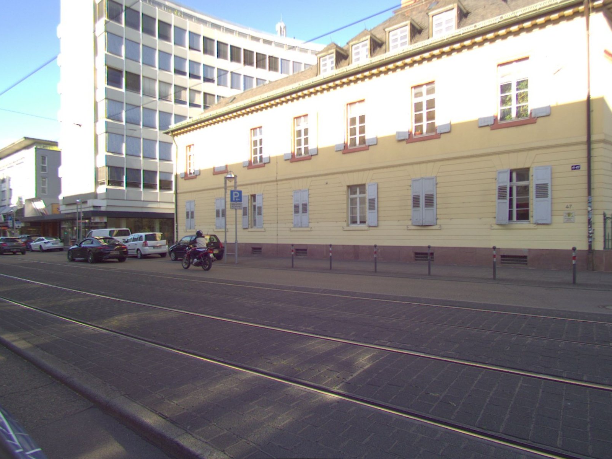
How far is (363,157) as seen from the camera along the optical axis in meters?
18.5

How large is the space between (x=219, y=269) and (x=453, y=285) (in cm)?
896

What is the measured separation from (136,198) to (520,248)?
118ft

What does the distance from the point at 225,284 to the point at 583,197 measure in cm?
1224

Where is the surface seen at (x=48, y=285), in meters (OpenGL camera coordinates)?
(-7.50, -1.59, -11.11)

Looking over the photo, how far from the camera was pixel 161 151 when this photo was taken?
41.5 metres

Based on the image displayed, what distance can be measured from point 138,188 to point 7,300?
38.0 m

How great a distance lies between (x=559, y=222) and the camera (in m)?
13.5

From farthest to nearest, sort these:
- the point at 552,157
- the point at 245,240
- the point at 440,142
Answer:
the point at 245,240, the point at 440,142, the point at 552,157

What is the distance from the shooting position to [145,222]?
46.9m

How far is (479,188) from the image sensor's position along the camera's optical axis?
49.7 feet

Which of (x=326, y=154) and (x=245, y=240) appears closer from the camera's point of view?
(x=326, y=154)

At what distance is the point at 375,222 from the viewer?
59.2ft

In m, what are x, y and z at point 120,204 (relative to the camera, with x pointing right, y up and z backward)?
(-18.62, 2.40, -38.21)

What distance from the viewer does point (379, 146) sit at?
17883 millimetres

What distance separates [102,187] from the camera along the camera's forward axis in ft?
124

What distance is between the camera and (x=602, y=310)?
6.84 metres

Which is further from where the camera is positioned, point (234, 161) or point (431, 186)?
point (234, 161)

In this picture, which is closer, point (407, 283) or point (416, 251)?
point (407, 283)

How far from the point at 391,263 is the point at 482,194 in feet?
15.3

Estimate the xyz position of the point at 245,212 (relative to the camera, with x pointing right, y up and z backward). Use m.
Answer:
(-3.75, 1.02, -23.75)

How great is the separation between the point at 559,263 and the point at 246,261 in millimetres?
13990

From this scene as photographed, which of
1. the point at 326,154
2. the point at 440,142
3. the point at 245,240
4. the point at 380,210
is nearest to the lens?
the point at 440,142
